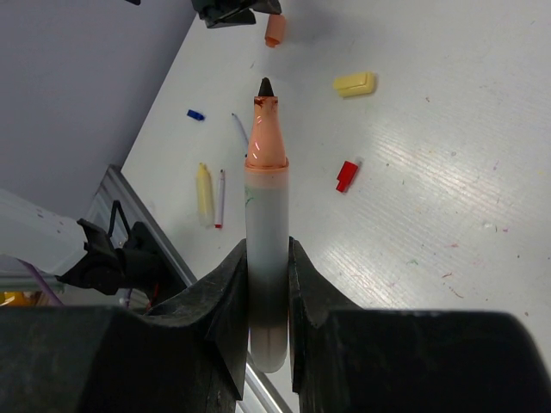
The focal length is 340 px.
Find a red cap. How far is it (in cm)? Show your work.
Pixel: (349, 169)
Endpoints: (339, 190), (352, 163)
Size in the image = sqrt((352 - 339)^2 + (190 - 163)^2) = 30 px
True size ≈ 3.3 cm
Distance = focal length * true size / size in the image = 340 * 3.3 / 30 = 37.4 cm
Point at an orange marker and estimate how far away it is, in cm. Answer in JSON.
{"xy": [267, 163], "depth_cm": 10.2}
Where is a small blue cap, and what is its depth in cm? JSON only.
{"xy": [192, 114], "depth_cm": 56.4}
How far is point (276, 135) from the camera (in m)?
0.104
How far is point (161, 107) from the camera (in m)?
0.652
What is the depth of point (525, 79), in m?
0.292
